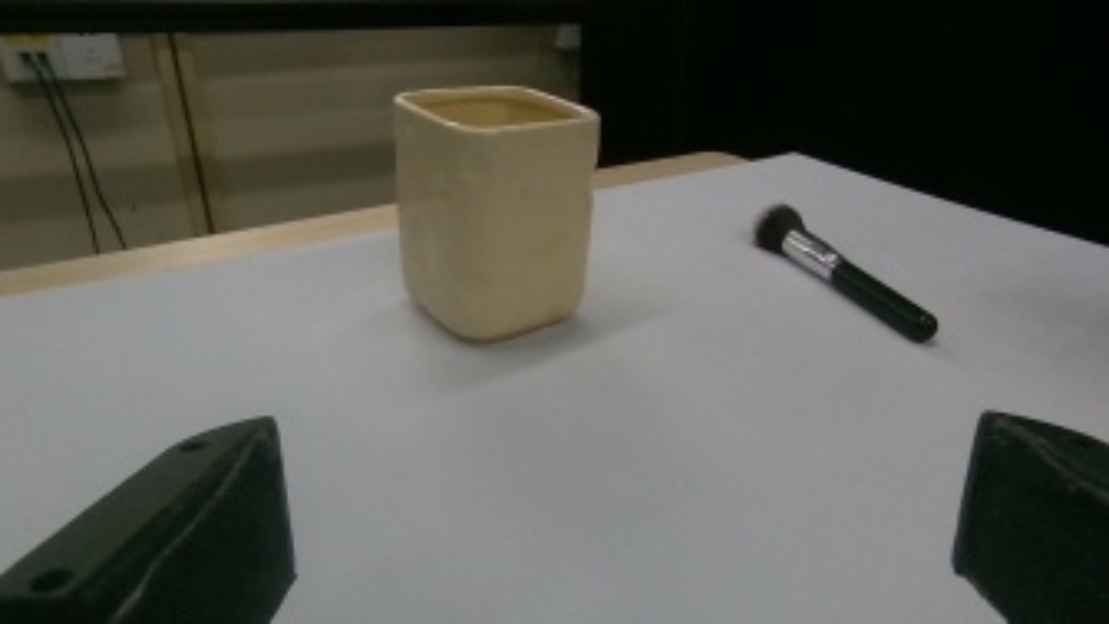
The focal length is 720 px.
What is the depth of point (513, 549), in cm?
25.1
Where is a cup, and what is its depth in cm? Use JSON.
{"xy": [496, 140], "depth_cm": 30.8}
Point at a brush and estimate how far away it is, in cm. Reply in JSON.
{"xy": [780, 236], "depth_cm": 49.3}
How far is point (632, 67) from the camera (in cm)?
145.8
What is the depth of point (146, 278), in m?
0.411
